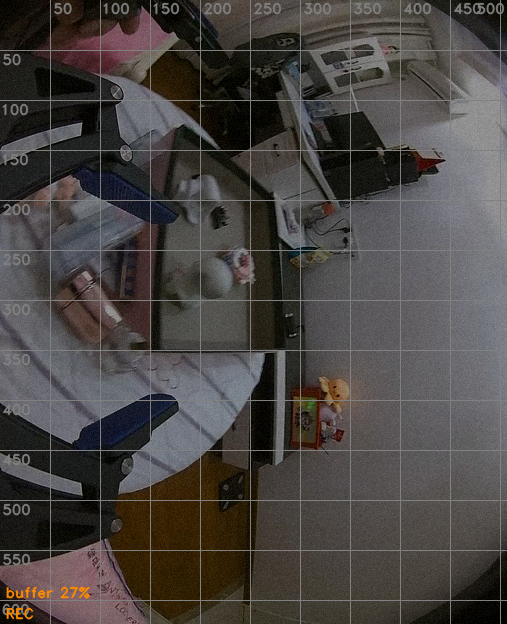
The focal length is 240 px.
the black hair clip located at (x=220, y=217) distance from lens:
13.7 in
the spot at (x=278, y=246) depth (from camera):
16.0 in
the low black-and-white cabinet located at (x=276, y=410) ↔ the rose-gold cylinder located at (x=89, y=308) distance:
41.3 in
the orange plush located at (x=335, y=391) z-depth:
43.2 in
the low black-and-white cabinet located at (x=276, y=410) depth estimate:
41.2 in
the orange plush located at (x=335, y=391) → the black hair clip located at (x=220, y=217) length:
42.1 in
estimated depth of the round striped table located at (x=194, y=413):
10.8 in
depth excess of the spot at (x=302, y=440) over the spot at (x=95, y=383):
35.7 in
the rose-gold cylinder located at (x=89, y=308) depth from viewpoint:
6.4 in
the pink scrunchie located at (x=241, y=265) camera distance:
13.8 in
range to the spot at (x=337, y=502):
41.3 in
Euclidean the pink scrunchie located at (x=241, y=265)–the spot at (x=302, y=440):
43.7 in
